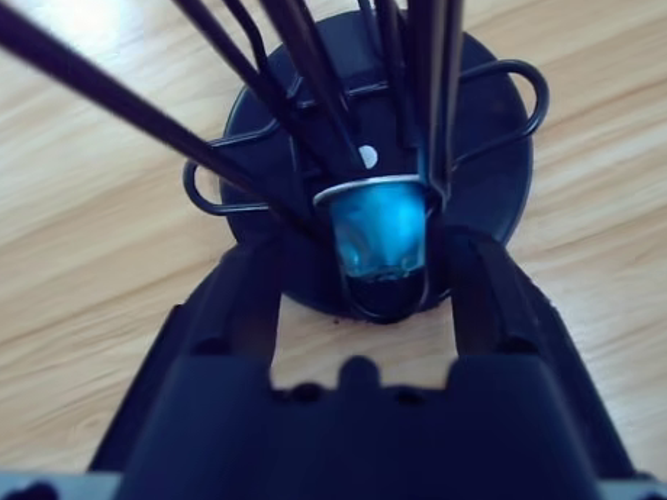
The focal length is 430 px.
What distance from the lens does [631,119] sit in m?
0.140

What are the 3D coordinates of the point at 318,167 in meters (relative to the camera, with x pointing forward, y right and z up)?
(0.153, -0.005, 0.029)

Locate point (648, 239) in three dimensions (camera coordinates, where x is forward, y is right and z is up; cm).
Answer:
(13.5, 10.4, 0.3)

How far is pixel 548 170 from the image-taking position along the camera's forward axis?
14.5 cm

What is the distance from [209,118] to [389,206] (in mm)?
96

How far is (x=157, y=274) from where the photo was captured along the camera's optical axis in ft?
0.568

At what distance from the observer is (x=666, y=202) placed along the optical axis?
5.33 inches

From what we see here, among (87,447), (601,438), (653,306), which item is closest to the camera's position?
(601,438)

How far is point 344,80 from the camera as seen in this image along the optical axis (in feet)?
0.512

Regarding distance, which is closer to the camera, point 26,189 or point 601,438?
point 601,438

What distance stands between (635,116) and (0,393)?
0.265m

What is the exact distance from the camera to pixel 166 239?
0.570 ft

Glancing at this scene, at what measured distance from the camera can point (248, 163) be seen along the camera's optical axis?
0.161 metres

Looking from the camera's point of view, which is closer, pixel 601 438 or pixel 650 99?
pixel 601 438

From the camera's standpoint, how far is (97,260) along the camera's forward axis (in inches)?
7.07

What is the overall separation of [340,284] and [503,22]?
11.2 centimetres

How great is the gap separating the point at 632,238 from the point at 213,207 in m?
0.140

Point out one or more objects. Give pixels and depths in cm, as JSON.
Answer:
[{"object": "blue capsule", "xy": [380, 238], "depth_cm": 11.7}]
